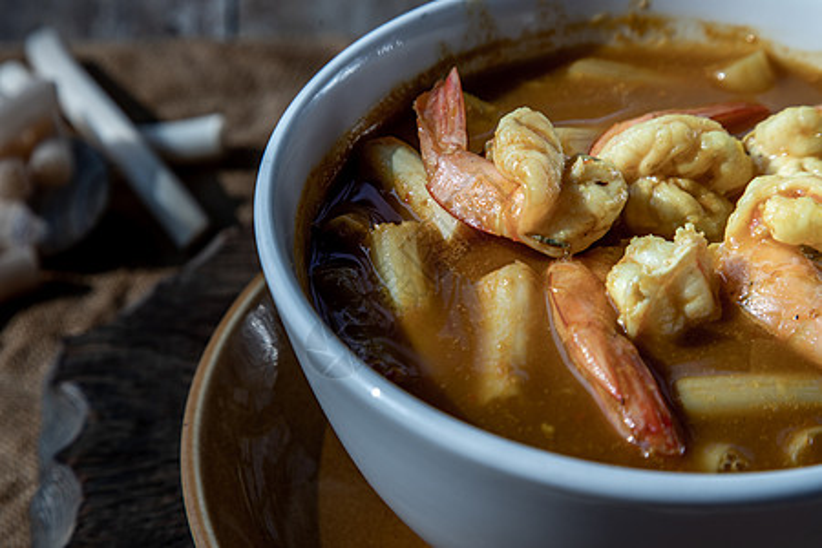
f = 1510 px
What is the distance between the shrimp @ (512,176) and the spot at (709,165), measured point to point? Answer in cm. 5.4 centimeters
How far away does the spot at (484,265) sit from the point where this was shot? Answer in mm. 385 millimeters
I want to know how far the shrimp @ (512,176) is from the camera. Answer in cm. 37.7 centimeters
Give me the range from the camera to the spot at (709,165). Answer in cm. 39.1 centimeters
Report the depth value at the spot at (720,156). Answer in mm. 390 millimeters
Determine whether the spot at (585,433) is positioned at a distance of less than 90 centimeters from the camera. yes
